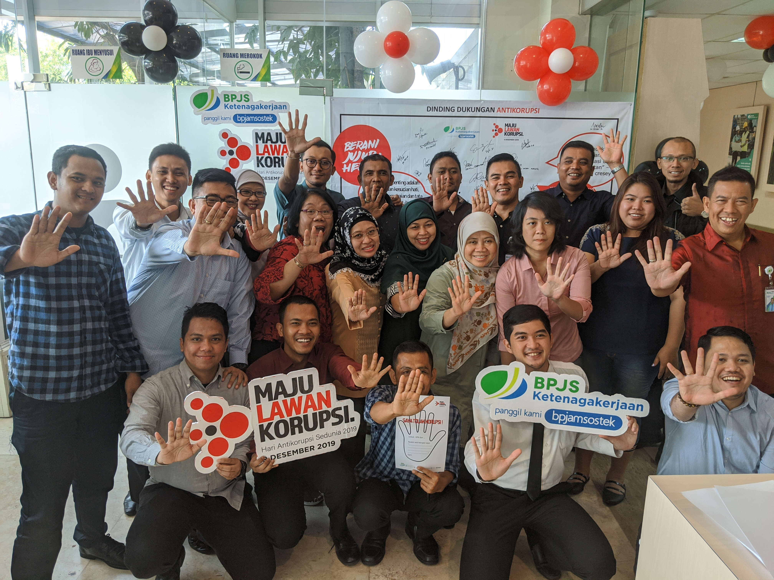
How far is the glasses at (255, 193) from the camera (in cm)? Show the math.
Opposite edges: (237, 191), (266, 194)
True span ≈ 13.8 cm
Span in pixels = √((266 − 237)² + (194 − 191)²) = 29 px
Focal length ≈ 600 px
Depth = focal length × true span ÷ span in pixels = 600 × 13.8 ÷ 29 = 285.5 cm
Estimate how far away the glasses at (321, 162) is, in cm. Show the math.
Opposite edges: (304, 161), (331, 164)
True span ≈ 13.7 cm
Span in pixels = √((331 − 304)² + (164 − 161)²) = 27 px
Depth = focal length × true span ÷ span in pixels = 600 × 13.7 ÷ 27 = 304.4 cm
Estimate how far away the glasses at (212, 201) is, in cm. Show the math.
Opposite edges: (192, 199), (238, 201)
True span ≈ 17.3 cm
Span in pixels = √((238 − 192)² + (201 − 199)²) = 46 px
Depth = focal length × true span ÷ span in pixels = 600 × 17.3 ÷ 46 = 225.7 cm
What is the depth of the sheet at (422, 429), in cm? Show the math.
Opposite edges: (435, 396), (434, 471)
True span ≈ 30.7 cm
Span in pixels = √((435 − 434)² + (471 − 396)²) = 75 px
Depth = focal length × true span ÷ span in pixels = 600 × 30.7 ÷ 75 = 245.6 cm
